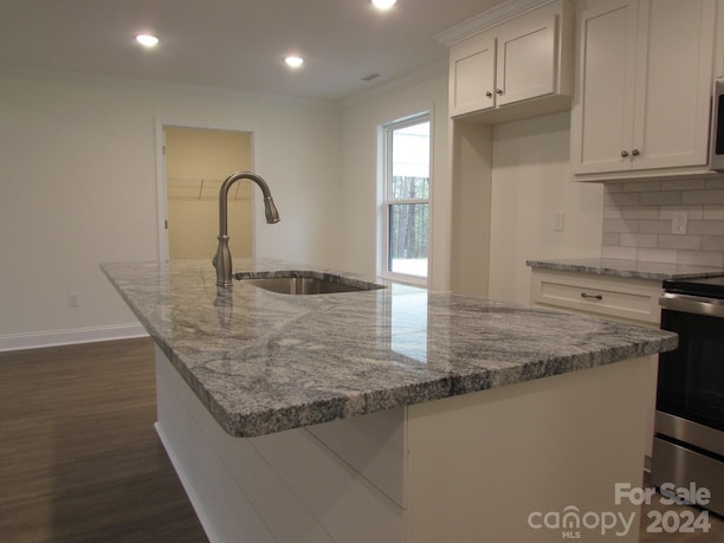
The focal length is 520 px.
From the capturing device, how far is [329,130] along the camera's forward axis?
5.68 meters

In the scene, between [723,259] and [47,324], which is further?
[47,324]

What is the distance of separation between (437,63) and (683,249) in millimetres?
2398

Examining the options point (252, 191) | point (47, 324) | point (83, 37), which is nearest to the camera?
point (83, 37)

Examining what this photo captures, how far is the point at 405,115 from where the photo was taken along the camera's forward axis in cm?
464

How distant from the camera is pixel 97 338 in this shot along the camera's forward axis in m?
4.75

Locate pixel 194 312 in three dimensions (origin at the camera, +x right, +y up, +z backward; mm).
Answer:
(-424, -105, -1321)

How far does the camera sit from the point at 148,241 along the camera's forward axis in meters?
4.89

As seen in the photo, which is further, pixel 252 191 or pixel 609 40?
pixel 252 191

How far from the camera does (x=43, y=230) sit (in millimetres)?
4487

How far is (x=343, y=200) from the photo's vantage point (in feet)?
18.9

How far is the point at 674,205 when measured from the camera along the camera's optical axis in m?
2.63

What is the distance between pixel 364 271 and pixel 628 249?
2.97 meters

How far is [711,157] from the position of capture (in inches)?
86.0

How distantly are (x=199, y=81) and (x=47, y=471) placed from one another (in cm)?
353

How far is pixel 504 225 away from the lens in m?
3.67

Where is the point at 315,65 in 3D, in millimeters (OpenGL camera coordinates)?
(-379, 1667, -4218)

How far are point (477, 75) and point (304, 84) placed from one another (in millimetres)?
2105

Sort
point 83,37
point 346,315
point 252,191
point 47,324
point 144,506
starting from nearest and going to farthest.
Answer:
point 346,315 → point 144,506 → point 83,37 → point 47,324 → point 252,191

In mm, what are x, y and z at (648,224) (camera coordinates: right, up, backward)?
(1502, 248, -2745)

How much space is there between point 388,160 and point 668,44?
2.99m

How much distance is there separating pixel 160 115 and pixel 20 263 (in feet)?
5.81
